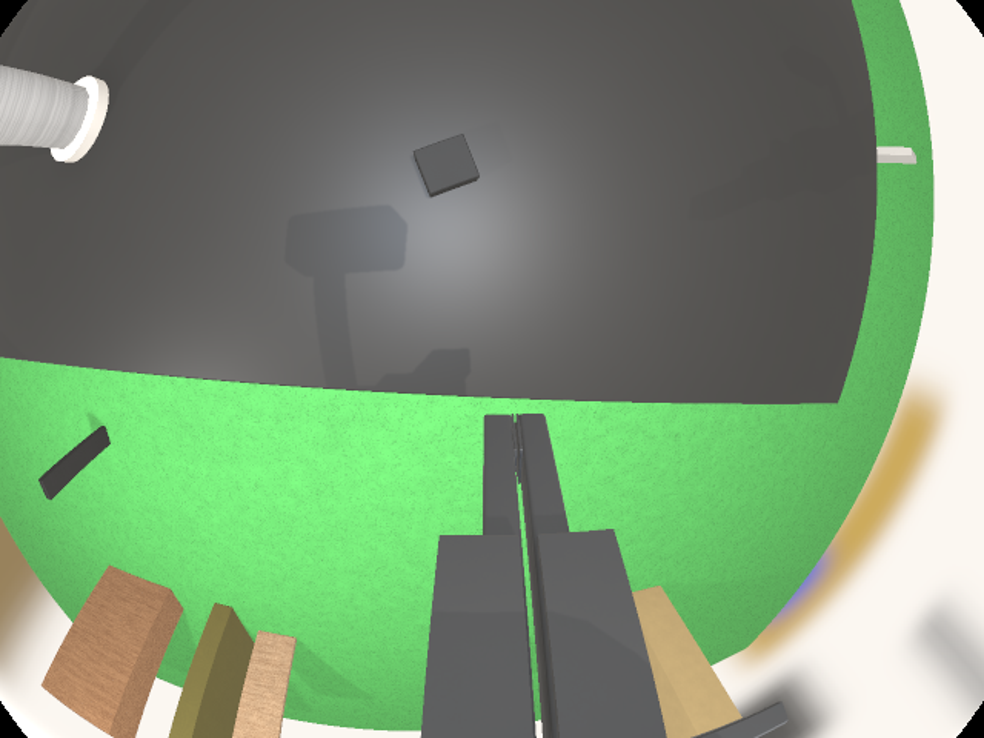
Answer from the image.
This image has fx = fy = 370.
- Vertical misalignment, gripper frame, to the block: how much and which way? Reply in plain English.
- Move 105 millimeters up.
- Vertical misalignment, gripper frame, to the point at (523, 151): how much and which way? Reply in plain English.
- Move 118 millimeters up.
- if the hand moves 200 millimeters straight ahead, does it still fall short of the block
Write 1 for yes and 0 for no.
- 0
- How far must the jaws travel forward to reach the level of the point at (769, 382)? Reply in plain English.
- 191 millimeters ahead.
